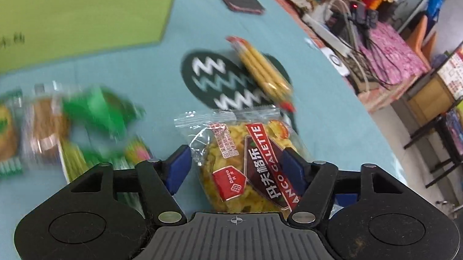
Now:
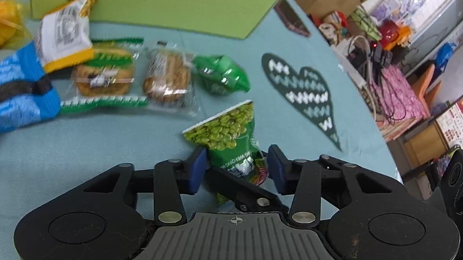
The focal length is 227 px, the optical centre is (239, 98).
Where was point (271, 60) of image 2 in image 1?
[196, 59]
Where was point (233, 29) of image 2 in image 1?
[137, 36]
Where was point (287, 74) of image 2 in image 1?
[221, 72]
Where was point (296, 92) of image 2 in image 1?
[232, 94]
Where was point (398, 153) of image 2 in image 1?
[404, 112]
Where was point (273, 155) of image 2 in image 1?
on the gripper
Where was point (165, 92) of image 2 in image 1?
[35, 152]
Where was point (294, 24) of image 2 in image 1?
[238, 4]
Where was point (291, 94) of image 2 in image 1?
[222, 98]
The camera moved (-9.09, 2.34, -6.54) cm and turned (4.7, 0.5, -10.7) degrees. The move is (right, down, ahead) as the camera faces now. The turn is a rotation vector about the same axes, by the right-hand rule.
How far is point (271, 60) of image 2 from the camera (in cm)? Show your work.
Match in image 1: (196, 59)
Lens distortion: small
With the camera's turn undone = (196, 59) rotated by (-4.7, -0.5, 10.7) degrees = (201, 70)
Parallax in x = 201 - 271 = -70 px
Pixels from centre = 201 - 239 = -38 px
Depth = (focal length * move right - pixels from centre * move ahead) / parallax = (227 * (-9.09) - (-38) * (-6.54)) / (-70) = (-2063.43 - 248.52) / (-70) = -2311.95 / (-70) = 33.0 cm
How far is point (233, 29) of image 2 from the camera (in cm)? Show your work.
Match in image 1: (137, 36)
Lens distortion: too large to triangulate
Estimated depth: about 28.9 cm
